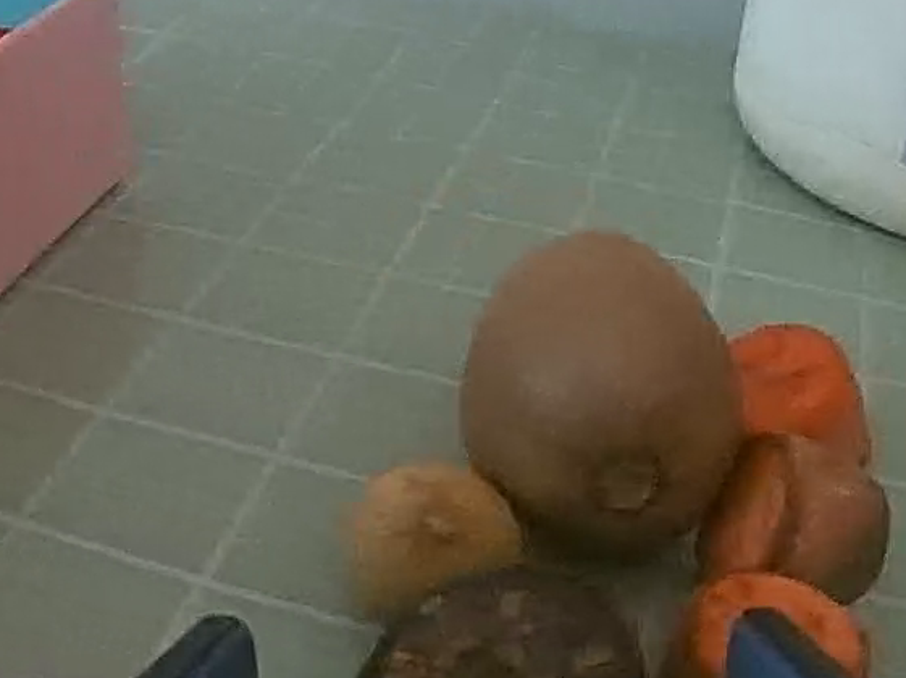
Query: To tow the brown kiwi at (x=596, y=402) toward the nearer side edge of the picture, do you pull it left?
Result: no
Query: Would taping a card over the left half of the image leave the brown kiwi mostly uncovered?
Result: yes
